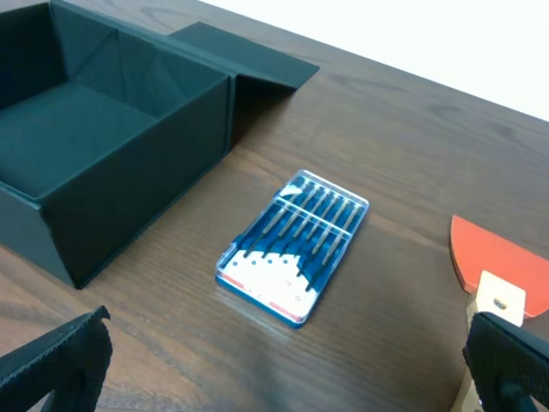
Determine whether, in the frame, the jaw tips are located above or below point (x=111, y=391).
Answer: above
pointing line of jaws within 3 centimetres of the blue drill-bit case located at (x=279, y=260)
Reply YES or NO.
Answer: NO
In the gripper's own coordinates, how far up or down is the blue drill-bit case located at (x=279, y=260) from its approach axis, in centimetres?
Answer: down: 7.9
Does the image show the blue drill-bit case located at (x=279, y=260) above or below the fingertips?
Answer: above
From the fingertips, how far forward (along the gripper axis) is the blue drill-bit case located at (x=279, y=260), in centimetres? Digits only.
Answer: 16.1
